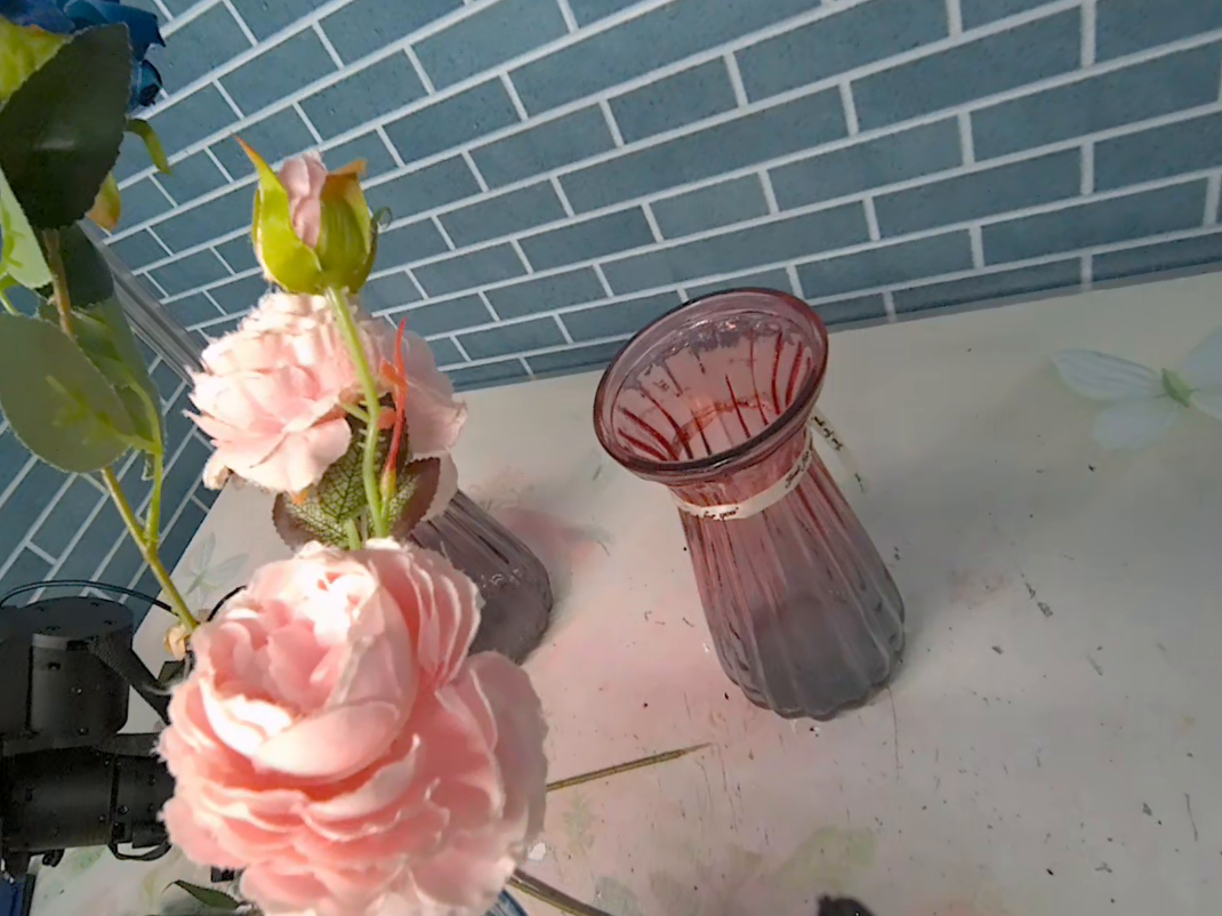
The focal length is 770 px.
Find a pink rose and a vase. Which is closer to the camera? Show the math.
Pink rose: pixel (354, 745), depth ≈ 13.2 cm
Vase: pixel (811, 631), depth ≈ 38.4 cm
Depths: 13.2 < 38.4
Closer to the camera: pink rose
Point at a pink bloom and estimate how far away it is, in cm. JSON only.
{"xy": [278, 388], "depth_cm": 19.4}
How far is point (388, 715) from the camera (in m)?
0.136
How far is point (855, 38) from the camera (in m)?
0.472
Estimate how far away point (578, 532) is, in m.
0.617
